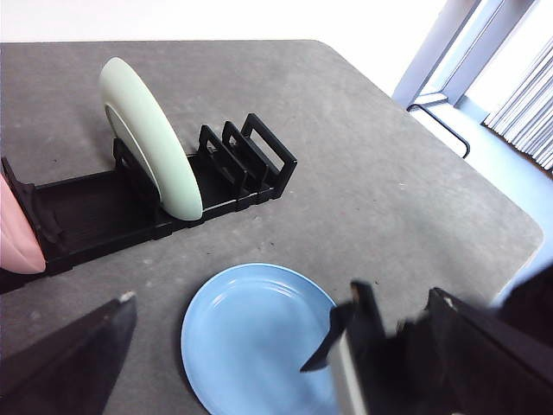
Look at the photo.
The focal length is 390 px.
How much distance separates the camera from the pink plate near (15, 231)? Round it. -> I'd estimate 39 centimetres.
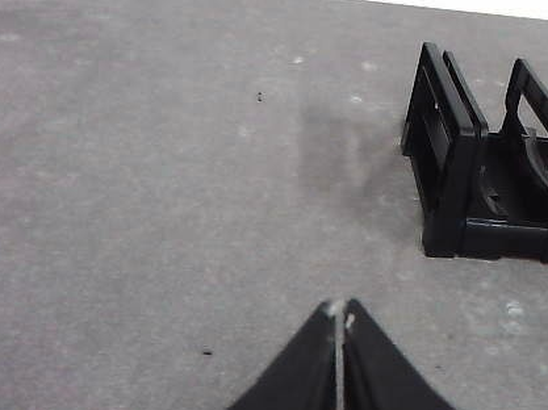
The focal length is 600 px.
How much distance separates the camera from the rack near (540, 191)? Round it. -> I'd estimate 34 centimetres.
